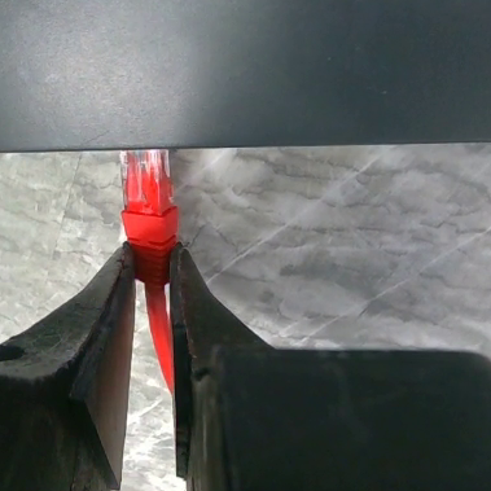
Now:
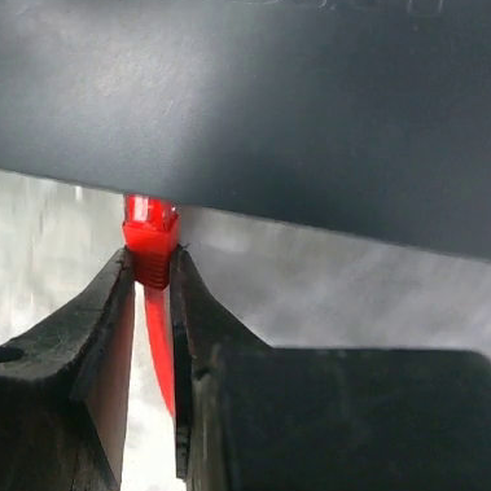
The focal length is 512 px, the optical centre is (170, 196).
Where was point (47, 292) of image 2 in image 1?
[98, 196]
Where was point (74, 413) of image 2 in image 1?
on the gripper
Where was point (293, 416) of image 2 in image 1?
on the gripper
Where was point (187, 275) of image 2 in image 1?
on the gripper
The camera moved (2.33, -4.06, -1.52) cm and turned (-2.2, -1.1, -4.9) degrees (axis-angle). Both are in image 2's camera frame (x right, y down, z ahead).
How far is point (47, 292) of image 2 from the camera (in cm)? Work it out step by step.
Same point in image 1: (98, 196)
Lens distortion: small
With the camera's turn undone = (98, 196) rotated by (2.2, 1.1, 4.9) degrees = (109, 171)
Shift in y = 171 − 292 = -121 px
Pixels from centre = 171 − 196 = -25 px
Depth = (focal length × move down − pixels from centre × move ahead) ÷ shift = (512 × (-4.06) − (-25) × (-1.52)) ÷ (-121) = (-2078.72 − 38) ÷ (-121) = -2116.72 ÷ (-121) = 17.5 cm
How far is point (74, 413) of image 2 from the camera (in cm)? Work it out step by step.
Same point in image 1: it moves with the camera, so can't triangulate
Estimated depth ≈ 6.3 cm
